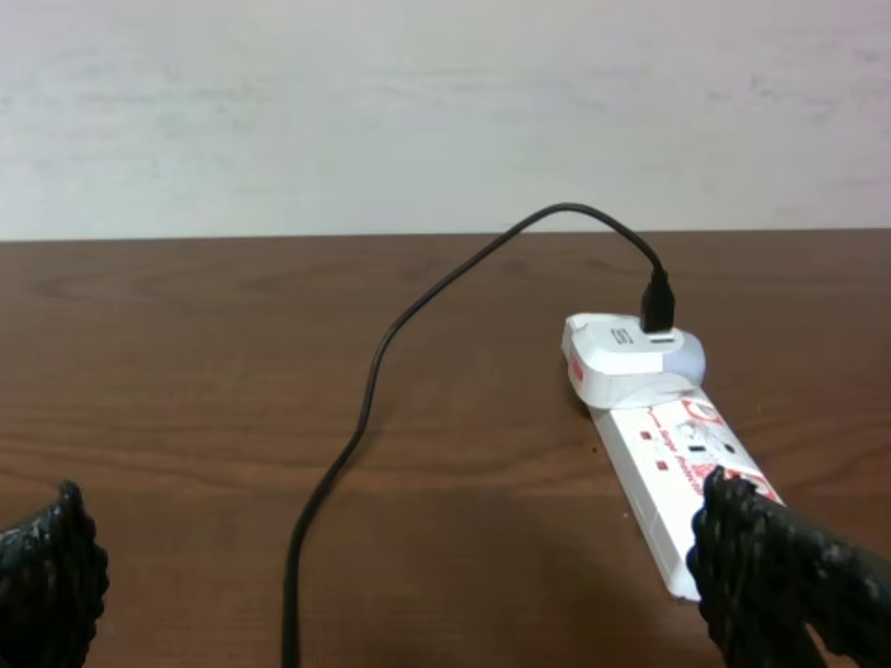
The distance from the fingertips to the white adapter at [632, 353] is 26.8 cm.
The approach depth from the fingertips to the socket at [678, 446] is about 17.8 cm.
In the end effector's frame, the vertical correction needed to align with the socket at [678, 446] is 10.6 cm down.
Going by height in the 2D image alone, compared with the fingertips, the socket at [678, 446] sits higher.
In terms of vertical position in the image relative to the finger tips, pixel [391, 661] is further down.
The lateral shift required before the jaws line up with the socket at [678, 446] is 14.6 cm to the right.
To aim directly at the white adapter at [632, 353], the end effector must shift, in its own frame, down.
